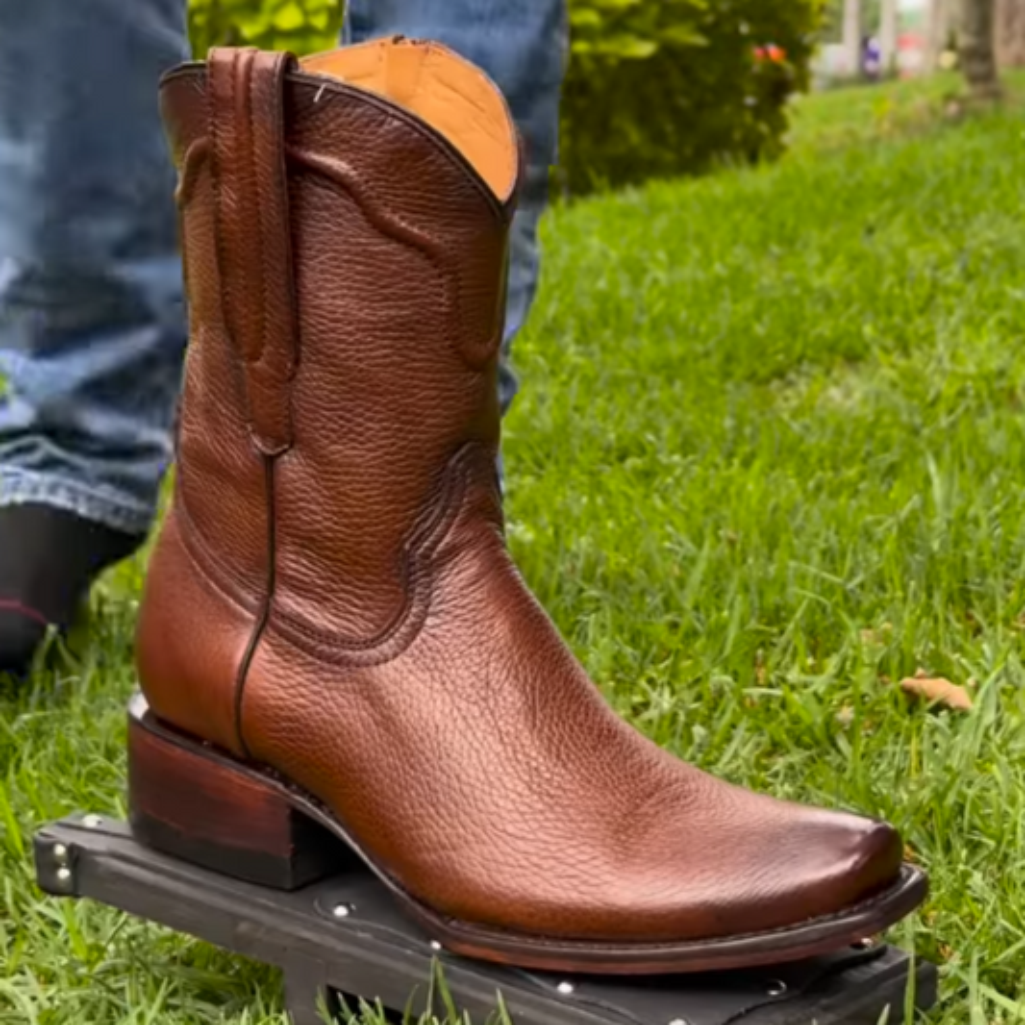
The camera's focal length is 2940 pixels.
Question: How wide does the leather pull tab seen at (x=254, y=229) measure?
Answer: Approximately 24mm.

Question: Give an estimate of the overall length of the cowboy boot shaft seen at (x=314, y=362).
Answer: Approximately 231mm.

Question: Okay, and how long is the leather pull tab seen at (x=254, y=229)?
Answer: Approximately 138mm.

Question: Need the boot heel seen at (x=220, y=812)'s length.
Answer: Approximately 83mm.

